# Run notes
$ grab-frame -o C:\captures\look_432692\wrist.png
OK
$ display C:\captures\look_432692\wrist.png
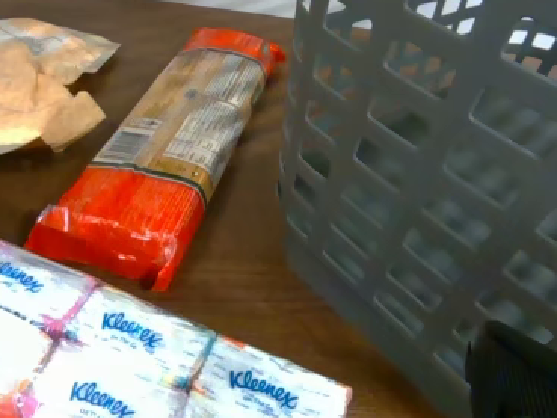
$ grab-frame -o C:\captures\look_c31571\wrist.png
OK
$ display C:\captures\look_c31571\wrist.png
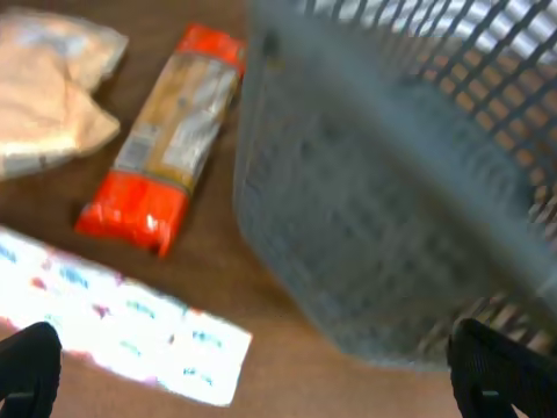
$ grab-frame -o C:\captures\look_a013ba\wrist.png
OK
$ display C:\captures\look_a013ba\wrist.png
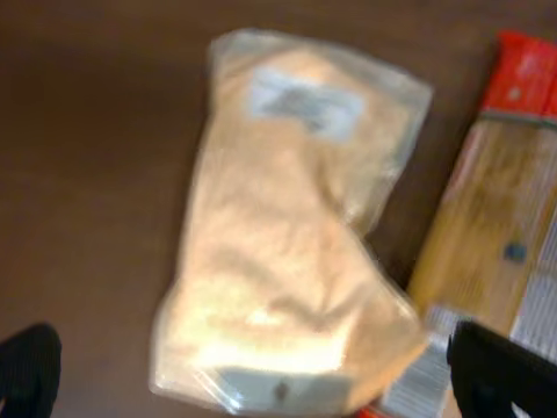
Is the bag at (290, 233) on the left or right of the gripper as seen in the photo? Right.
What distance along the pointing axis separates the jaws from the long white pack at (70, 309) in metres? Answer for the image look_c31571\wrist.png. 0.135 metres.
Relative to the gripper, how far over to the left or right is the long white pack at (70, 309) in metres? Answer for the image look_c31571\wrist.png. Left: 0.139 metres.
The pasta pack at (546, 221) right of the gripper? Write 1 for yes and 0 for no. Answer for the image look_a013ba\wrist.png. 1
